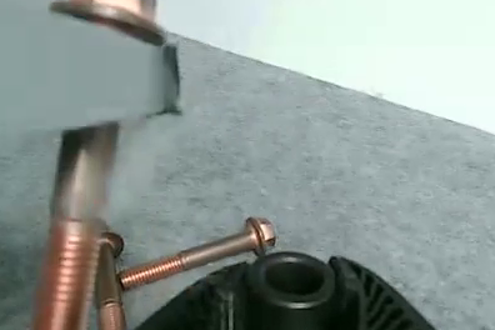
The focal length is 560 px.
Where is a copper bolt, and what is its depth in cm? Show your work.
Position in the image: (258, 235)
Edge pixels: (125, 289), (273, 228)
Span in pixels = √((273 - 125)² + (289 - 228)²) = 160 px
Actual span ≈ 7.3 cm
Depth = focal length × actual span / span in pixels = 560 × 7.3 / 160 = 25.6 cm
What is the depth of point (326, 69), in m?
0.49
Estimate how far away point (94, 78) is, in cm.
8.7
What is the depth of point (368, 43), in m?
0.46
